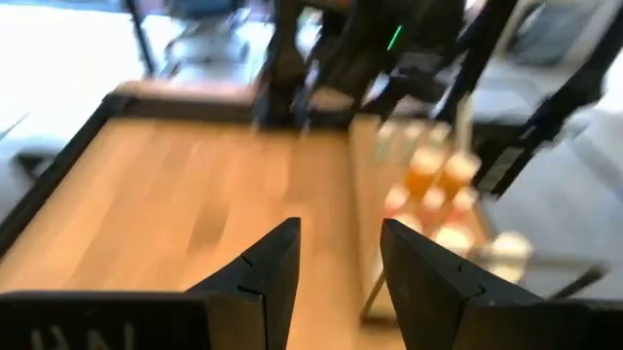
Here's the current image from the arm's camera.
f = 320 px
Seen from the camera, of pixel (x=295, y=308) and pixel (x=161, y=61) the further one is pixel (x=161, y=61).
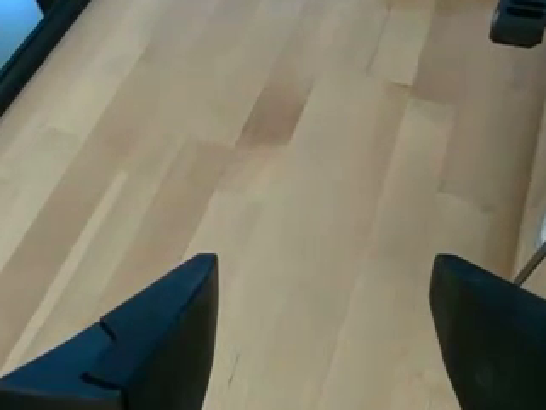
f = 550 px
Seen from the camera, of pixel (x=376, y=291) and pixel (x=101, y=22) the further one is pixel (x=101, y=22).
